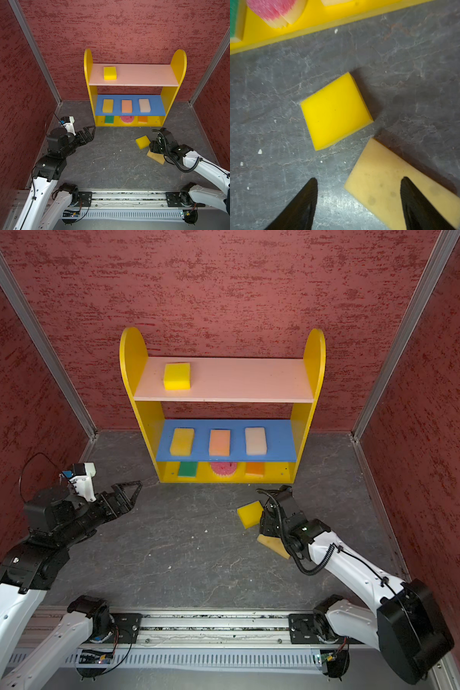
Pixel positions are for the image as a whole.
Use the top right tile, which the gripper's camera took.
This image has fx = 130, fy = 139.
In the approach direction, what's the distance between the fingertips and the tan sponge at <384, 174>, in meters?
Roughly 0.042 m.
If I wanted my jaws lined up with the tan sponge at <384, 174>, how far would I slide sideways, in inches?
Right: 1.3 in.
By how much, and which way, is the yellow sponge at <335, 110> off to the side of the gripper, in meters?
Left: 0.026 m.
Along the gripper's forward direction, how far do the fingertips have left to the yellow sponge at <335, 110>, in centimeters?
Roughly 9.3 cm.
